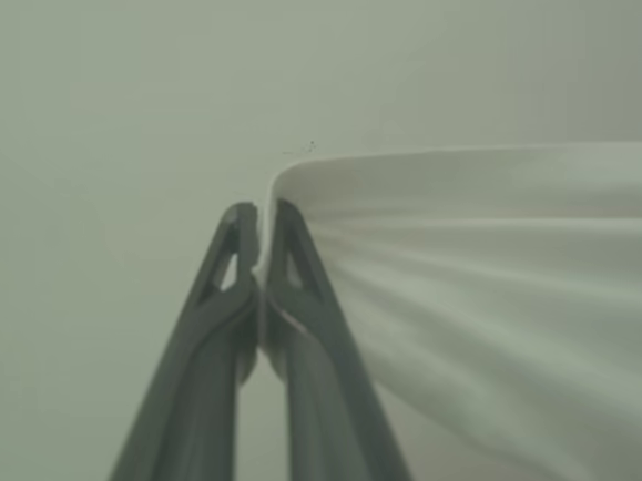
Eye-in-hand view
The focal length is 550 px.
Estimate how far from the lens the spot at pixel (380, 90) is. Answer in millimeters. 423 mm
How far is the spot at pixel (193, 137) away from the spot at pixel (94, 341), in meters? 0.159 m
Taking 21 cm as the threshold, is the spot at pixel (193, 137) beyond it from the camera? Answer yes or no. yes
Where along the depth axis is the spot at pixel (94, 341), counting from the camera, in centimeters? 37.3 cm
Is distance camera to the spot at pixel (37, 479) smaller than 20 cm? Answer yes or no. no
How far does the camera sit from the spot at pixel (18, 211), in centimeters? 36.6 cm
